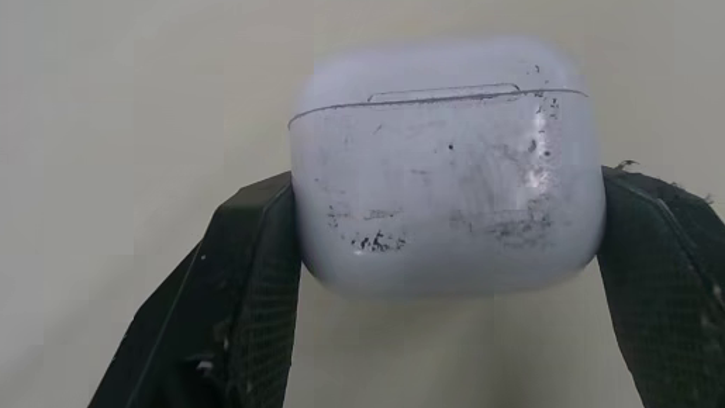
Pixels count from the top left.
In the real world, how wide is the small white plastic earbud case at (446, 166)? In inches, please. Reply in plain English.
About 2 in across.
In this picture, how far from the camera is the small white plastic earbud case at (446, 166)? In inches, please. Reply in plain English.
I'd say 3 in.
